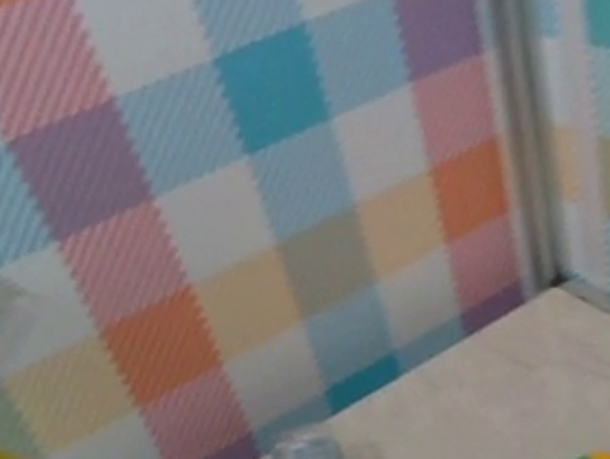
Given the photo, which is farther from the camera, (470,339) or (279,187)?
(470,339)

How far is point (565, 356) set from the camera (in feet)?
2.601

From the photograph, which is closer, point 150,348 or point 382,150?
point 150,348

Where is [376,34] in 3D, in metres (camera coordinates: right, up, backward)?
(0.065, 0.172, -0.786)

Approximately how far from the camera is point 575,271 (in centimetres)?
92.7

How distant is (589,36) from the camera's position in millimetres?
770

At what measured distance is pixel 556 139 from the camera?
2.857 ft

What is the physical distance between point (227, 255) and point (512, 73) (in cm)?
32.9

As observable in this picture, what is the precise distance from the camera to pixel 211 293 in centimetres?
78.4

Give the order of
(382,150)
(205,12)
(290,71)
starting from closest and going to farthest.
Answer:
(205,12)
(290,71)
(382,150)

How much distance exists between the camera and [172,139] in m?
0.727

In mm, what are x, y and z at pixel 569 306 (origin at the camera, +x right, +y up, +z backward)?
(271, -78, -863)

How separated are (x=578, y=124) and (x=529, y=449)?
323 millimetres

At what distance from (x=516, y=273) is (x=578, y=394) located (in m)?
0.231

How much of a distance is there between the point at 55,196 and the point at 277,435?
1.087 ft

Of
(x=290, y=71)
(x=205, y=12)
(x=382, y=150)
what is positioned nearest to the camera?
(x=205, y=12)

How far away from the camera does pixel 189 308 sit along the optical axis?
2.553ft

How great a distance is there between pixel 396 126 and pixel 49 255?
334 millimetres

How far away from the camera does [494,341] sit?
844mm

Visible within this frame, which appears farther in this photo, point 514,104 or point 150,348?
point 514,104

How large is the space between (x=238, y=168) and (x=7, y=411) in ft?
0.924

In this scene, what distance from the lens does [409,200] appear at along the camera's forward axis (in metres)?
0.857

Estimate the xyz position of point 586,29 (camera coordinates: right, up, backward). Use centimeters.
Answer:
(25.1, 17.7, -77.1)
